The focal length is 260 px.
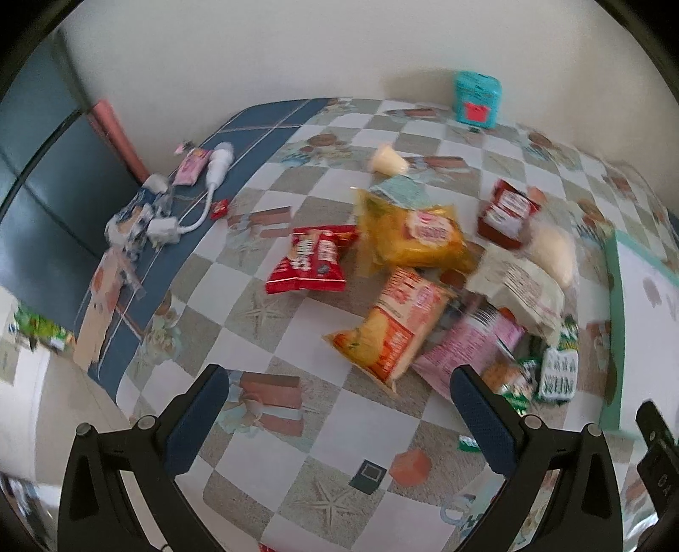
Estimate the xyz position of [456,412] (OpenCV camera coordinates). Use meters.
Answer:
(0.090, 0.091, 0.169)

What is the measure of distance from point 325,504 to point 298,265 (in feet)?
0.637

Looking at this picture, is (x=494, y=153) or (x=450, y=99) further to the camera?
(x=450, y=99)

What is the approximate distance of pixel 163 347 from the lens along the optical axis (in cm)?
24.4

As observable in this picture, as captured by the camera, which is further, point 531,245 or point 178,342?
point 178,342

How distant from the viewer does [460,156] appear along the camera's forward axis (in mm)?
301

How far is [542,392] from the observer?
13.9cm

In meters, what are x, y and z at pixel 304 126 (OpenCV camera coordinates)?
(-0.063, -0.306, 0.411)

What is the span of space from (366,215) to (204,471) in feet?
0.874

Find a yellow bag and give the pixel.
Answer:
[416,234]

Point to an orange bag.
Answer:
(395, 327)

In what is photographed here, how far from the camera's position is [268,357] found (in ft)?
0.717

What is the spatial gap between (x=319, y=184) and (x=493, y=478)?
0.364m

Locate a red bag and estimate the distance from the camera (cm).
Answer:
[310, 263], 20.7 cm

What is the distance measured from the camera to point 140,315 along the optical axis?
27.4cm

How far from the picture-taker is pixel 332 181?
314 millimetres

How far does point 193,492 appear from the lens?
0.530ft

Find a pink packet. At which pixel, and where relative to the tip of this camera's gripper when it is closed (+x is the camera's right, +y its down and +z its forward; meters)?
[471,344], offset (0.090, 0.001, 0.028)

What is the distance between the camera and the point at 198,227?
1.070 ft

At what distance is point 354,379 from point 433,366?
0.063 metres

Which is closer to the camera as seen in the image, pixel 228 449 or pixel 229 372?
pixel 228 449
